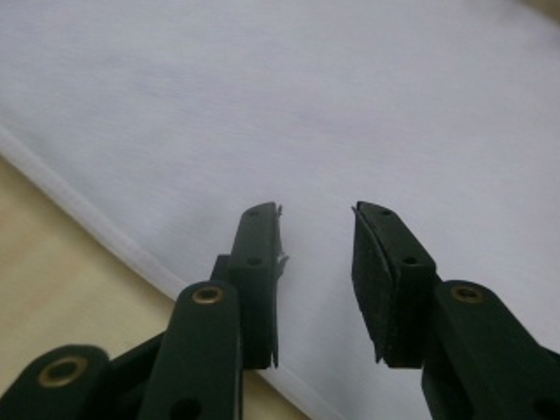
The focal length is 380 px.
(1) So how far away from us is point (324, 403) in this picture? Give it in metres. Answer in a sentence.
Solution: In camera coordinates, point (324, 403) has a depth of 0.101 m.
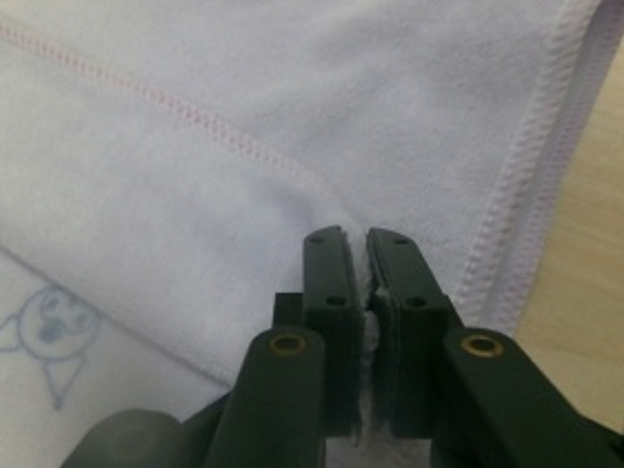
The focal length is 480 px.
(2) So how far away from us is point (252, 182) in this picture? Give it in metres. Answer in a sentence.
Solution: In camera coordinates, point (252, 182) has a depth of 0.121 m.
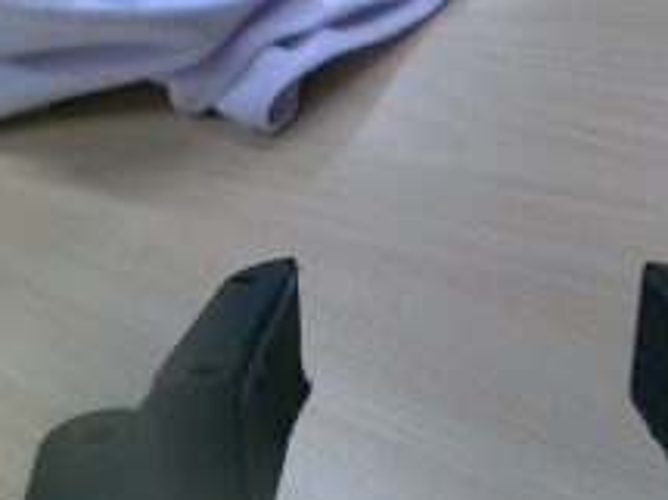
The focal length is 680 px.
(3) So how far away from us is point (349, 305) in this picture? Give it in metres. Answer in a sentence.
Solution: In camera coordinates, point (349, 305) has a depth of 0.191 m.
